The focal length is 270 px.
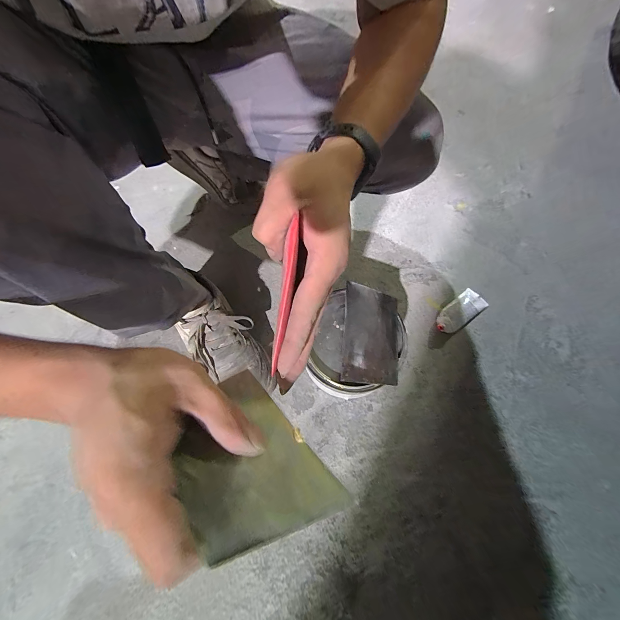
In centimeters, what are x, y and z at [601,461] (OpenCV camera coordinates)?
(42.9, 22.3, 40.3)

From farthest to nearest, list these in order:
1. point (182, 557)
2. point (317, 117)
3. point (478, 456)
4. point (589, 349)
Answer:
point (589, 349) → point (478, 456) → point (317, 117) → point (182, 557)

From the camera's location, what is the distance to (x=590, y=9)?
773mm

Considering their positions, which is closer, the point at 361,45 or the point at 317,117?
the point at 361,45

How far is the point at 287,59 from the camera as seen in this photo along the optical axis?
30.5cm

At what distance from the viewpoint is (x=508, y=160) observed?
616 millimetres

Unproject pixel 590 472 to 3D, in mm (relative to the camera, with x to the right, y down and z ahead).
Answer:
(409, 237, 399)

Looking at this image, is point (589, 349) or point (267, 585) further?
point (589, 349)

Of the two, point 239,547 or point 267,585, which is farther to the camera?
point 267,585

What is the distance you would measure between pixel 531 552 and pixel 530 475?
0.309 ft

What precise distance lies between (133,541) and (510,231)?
0.703 meters

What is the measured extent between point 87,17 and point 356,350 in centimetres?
38.0

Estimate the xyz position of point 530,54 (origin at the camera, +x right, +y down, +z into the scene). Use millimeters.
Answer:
(601, -697, 747)

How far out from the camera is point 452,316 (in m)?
0.487

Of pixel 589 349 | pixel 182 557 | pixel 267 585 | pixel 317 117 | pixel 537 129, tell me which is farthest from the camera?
pixel 537 129

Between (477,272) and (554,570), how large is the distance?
17.78 inches

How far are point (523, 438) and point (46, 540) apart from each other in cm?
72.9

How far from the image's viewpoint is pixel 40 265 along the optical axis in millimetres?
179

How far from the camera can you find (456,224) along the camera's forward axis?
570 millimetres

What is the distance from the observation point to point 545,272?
52.2cm

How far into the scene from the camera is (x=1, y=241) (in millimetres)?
156

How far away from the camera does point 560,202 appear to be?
56.5cm

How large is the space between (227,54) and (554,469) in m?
0.688
